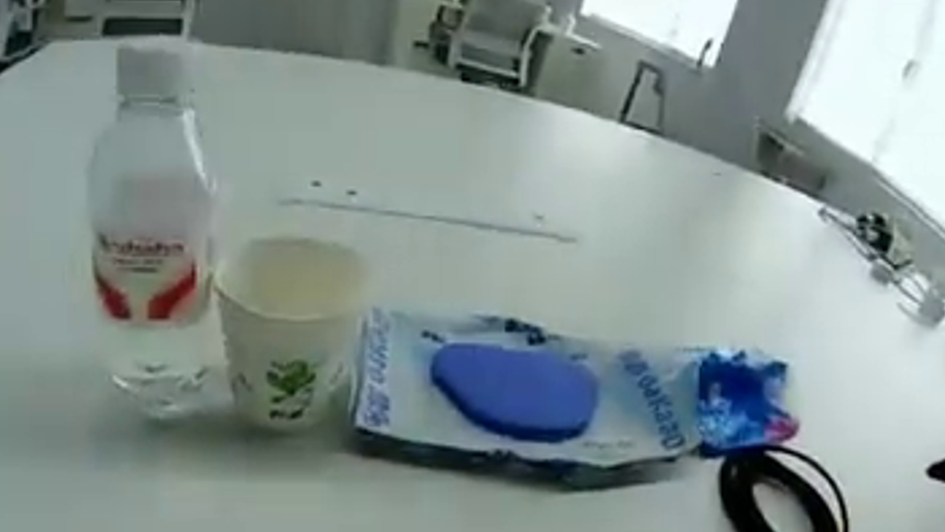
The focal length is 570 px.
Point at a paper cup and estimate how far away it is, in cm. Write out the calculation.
Location: (287, 290)
Edge pixels: (291, 238), (291, 428)
Size in pixels = 428 - 238 = 190 px
True size: about 9.1 cm
Depth = focal length * true size / size in pixels = 570 * 9.1 / 190 = 27.3 cm
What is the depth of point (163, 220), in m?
0.20
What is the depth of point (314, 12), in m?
1.07
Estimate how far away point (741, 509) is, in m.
0.30
